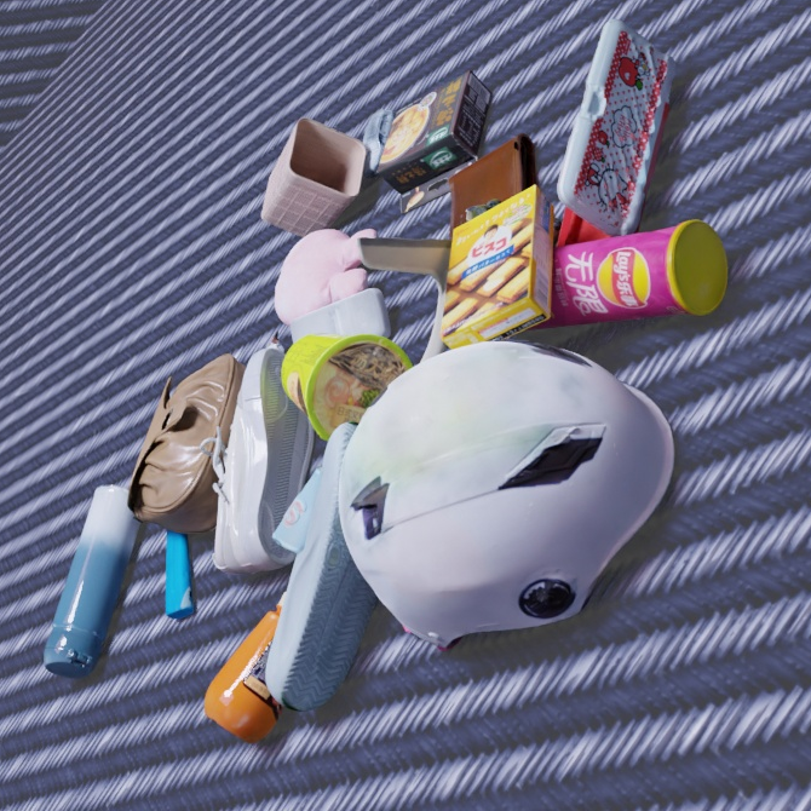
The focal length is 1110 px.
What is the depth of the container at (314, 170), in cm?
132.0
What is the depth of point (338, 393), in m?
1.026
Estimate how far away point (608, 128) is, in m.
0.915
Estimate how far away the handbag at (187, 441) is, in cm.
123.2
